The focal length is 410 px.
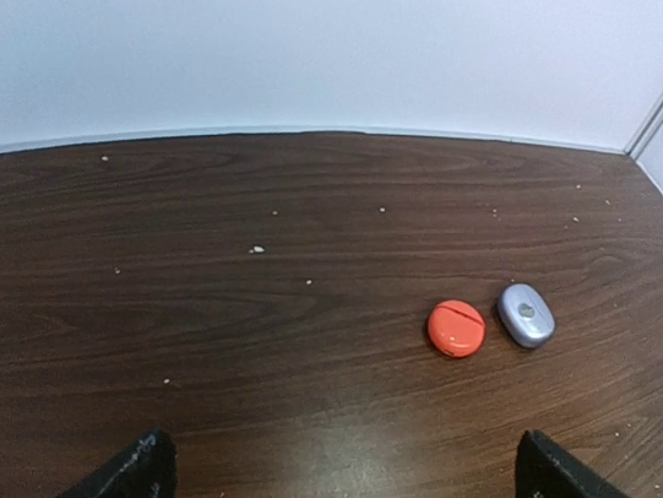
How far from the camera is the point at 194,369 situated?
11.19 inches

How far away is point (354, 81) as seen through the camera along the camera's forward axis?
1.569 feet

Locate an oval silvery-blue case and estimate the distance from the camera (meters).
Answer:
(526, 315), 0.336 meters

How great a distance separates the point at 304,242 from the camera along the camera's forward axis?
1.244 feet

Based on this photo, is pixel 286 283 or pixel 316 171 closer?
pixel 286 283

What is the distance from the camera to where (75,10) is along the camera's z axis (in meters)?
0.32

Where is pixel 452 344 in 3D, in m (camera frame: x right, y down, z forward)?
(0.098, 0.077, 0.317)

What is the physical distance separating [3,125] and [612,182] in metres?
0.91

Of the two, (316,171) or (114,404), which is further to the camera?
(316,171)

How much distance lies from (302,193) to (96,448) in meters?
0.30

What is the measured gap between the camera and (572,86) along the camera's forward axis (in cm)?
54.9

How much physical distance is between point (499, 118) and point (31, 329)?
0.64 metres

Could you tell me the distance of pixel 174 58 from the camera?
400 mm

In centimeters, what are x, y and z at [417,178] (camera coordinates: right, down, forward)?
(10.0, -8.2, 46.9)

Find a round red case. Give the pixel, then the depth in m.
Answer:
[456,326], 0.324 m

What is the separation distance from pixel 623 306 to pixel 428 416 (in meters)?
0.30

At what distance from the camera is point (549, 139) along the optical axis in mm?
625

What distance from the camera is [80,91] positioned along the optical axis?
39.2 centimetres

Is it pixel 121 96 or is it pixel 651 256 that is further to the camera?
pixel 651 256
